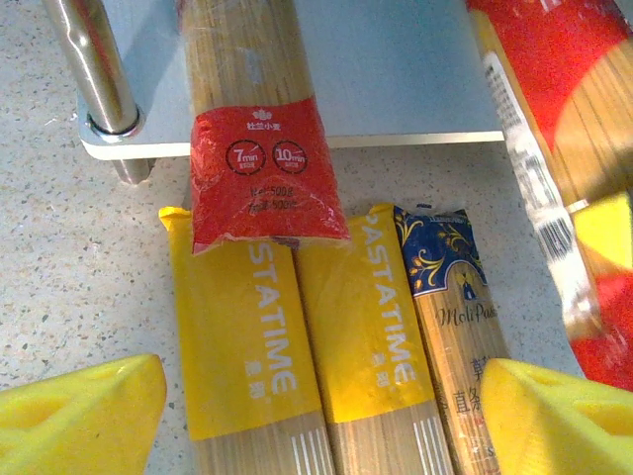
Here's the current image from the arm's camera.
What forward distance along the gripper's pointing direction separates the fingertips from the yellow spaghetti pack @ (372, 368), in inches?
Something like 4.8 inches.

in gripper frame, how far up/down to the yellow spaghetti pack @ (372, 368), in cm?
Go 12.3 centimetres down.

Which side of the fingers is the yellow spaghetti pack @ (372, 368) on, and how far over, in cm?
Close to 3.4 centimetres to the right.

